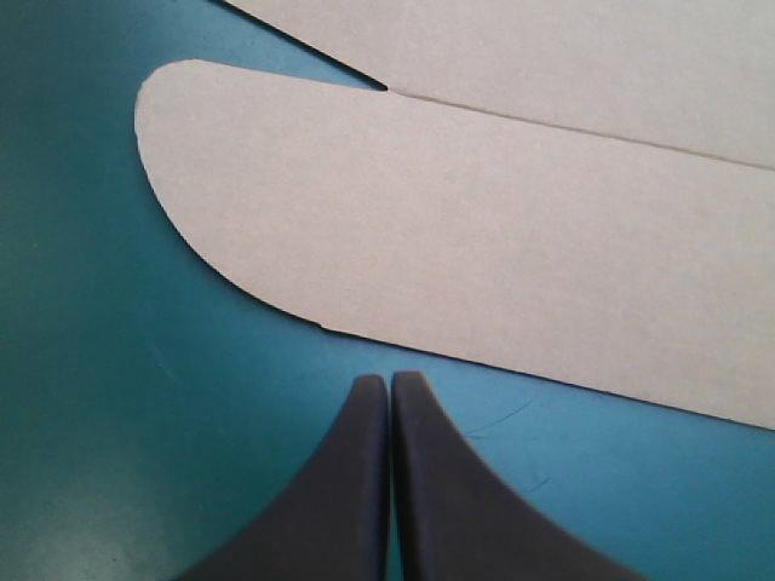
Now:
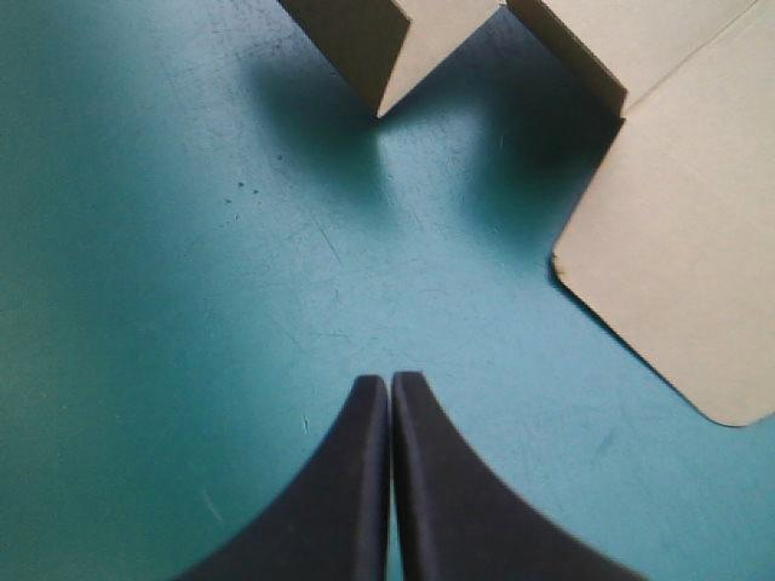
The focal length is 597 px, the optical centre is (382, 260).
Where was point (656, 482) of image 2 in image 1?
[744, 354]
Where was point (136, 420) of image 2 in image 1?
[70, 244]
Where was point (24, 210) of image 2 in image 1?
out of view
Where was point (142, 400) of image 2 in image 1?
[78, 218]
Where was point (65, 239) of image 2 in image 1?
out of view
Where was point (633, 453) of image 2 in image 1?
[718, 318]
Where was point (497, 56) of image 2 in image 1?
out of view
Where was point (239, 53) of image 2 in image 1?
out of view
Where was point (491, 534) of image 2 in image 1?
on the gripper
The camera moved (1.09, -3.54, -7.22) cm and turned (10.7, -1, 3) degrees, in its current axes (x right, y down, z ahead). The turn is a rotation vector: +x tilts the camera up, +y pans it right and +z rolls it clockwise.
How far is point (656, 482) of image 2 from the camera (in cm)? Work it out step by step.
Match in image 1: (744, 354)
Lens distortion: small
Corrected for the turn = (744, 354) rotated by (-10.7, 1, -3) degrees = (783, 454)
Parallax in x = 783 - 656 = 127 px
Pixels from centre = 783 - 382 = 401 px
Depth = (focal length × move right - pixels from centre × move ahead) / parallax = (597 × 1.09 - 401 × (-7.22)) / 127 = (650.73 - (-2895.22)) / 127 = 3545.95 / 127 = 27.9 cm
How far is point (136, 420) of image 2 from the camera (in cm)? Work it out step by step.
Match in image 1: (70, 244)
Lens distortion: small
Corrected for the turn = (70, 244) rotated by (-10.7, 1, -3) degrees = (81, 372)
Parallax in x = 81 - 136 = -55 px
Pixels from centre = 81 - 382 = -301 px
Depth = (focal length × move right - pixels from centre × move ahead) / parallax = (597 × 1.09 - (-301) × (-7.22)) / (-55) = (650.73 - 2173.22) / (-55) = -1522.49 / (-55) = 27.7 cm
